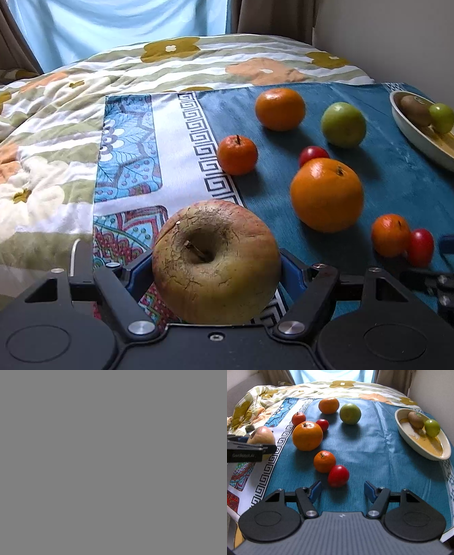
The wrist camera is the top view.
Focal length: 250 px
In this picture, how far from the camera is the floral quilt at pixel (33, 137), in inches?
24.2 inches
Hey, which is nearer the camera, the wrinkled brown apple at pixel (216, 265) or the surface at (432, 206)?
The wrinkled brown apple at pixel (216, 265)
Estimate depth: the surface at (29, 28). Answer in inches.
36.3 inches
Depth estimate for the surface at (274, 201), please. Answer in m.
0.219 metres
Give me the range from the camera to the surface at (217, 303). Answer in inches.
4.1 inches
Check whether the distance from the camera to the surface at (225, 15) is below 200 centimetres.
Yes
